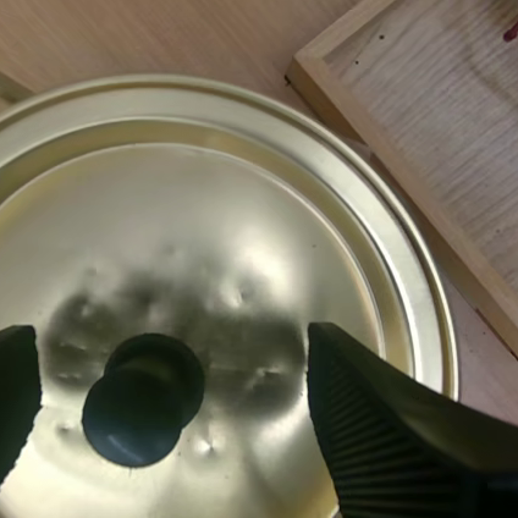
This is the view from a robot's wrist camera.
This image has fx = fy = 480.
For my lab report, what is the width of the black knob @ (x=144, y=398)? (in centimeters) It measures about 2.3 centimeters.
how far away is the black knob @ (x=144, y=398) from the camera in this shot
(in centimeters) Close to 10.6 centimeters.
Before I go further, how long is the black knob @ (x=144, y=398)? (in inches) 1.3 inches end to end.
